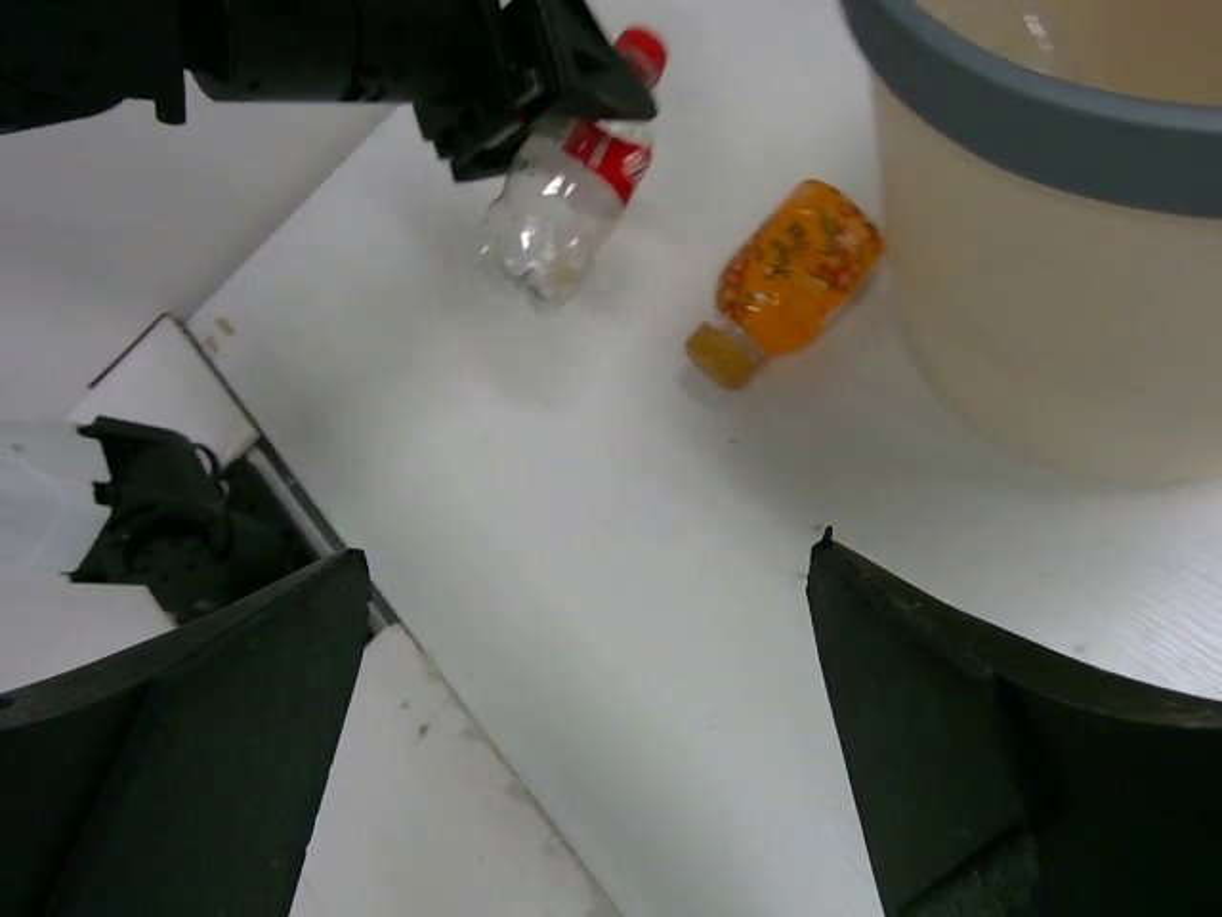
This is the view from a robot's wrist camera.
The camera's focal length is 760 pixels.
If the bin near (1054, 205) were nudged toward the picture's centre line, which way would it travel, right or left?
left
Would a gripper starting at the left edge of the image have less or more risk of hitting the bin near (1054, 205) than one at the right edge?
less
